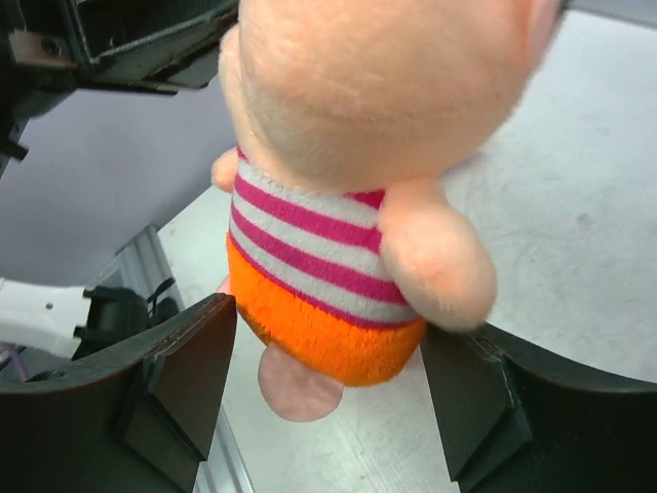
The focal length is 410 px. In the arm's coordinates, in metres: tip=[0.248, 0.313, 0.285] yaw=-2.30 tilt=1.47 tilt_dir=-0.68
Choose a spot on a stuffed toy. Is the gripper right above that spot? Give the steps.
Stuffed toy: at (359, 98)
Where the gripper would land: (318, 295)
Error right in the image ≈ 0.045 m
Error up in the image ≈ 0.004 m
Image right, in the arm's axes = (cos(yaw), sin(yaw)) = (cos(-2.30), sin(-2.30)) = (-0.666, -0.746)
Image up, in the arm's axes = (-sin(yaw), cos(yaw)) = (0.746, -0.666)
Move = error right × image right + error up × image up = 0.045 × (-0.666, -0.746) + 0.004 × (0.746, -0.666) = (-0.027, -0.036) m
New position = tip + move = (0.248, 0.313) + (-0.027, -0.036) = (0.221, 0.277) m
Distance to move = √((-0.027)² + (-0.036)²) = 0.045 m
Lined up (within 0.02 m)? 0.045 ≥ 0.02, so no
